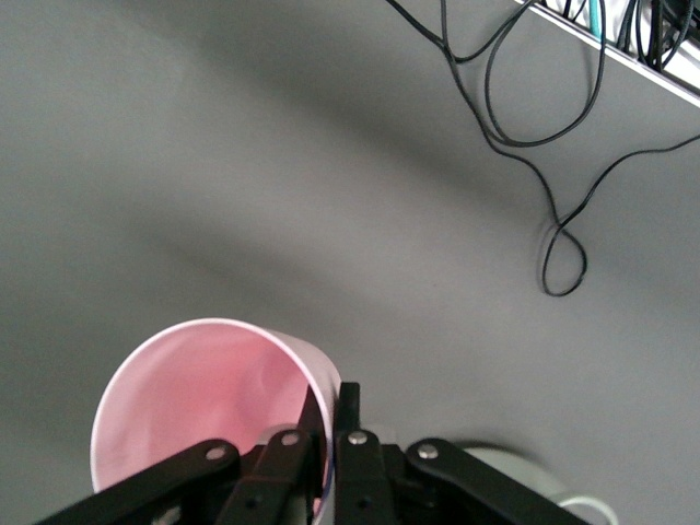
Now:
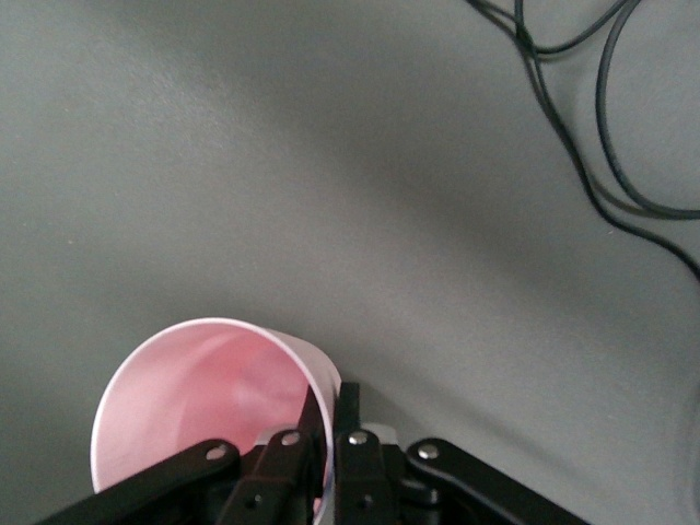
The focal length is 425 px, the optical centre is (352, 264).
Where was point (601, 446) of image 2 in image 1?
[495, 260]
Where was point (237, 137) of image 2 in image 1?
[293, 124]
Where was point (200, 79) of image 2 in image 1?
[263, 89]
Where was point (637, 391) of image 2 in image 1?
[510, 233]
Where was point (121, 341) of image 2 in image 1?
[250, 247]
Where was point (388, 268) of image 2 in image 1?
[387, 189]
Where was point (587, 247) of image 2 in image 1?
[486, 165]
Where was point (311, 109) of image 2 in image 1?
[333, 103]
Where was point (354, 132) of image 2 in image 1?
[360, 115]
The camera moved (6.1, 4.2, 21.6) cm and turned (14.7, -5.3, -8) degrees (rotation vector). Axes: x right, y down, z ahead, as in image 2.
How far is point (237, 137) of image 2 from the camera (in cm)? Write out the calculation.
Same point in image 1: (293, 124)
Lens distortion: small
With the camera's turn undone = (293, 124) rotated by (-14.7, 5.3, 8) degrees = (346, 234)
Disparity in x = 346 - 237 = 109 px
Pixels from centre = 346 - 352 = -6 px
Depth = (focal length · move right - pixels from centre · move ahead) / disparity = (425 · 6.1 - (-6) · 21.6) / 109 = (2592.5 - (-129.6)) / 109 = 2722.1 / 109 = 25.0 cm
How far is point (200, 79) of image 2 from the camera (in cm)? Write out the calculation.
Same point in image 1: (263, 89)
Lens distortion: small
With the camera's turn undone = (263, 89) rotated by (-14.7, 5.3, 8) degrees = (324, 201)
Disparity in x = 324 - 200 = 124 px
Pixels from centre = 324 - 352 = -28 px
Depth = (focal length · move right - pixels from centre · move ahead) / disparity = (425 · 6.1 - (-28) · 21.6) / 124 = (2592.5 - (-604.8)) / 124 = 3197.3 / 124 = 25.8 cm
